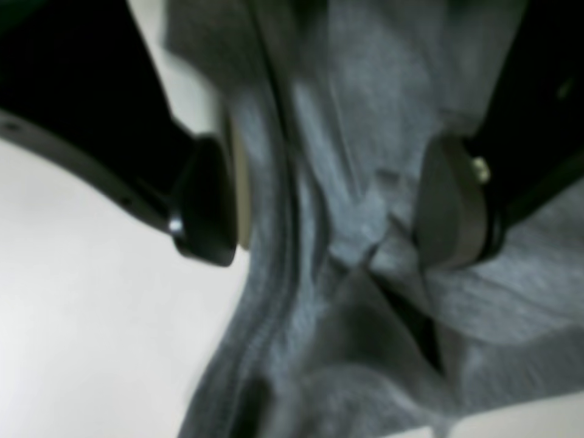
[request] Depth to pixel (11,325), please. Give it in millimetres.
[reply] 114 millimetres.
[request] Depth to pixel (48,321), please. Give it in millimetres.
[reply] 116 millimetres.
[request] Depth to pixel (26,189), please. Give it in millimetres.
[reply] 116 millimetres.
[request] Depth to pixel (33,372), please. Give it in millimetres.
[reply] 114 millimetres.
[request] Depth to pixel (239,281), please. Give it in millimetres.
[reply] 117 millimetres.
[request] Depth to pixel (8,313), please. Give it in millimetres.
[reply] 114 millimetres.
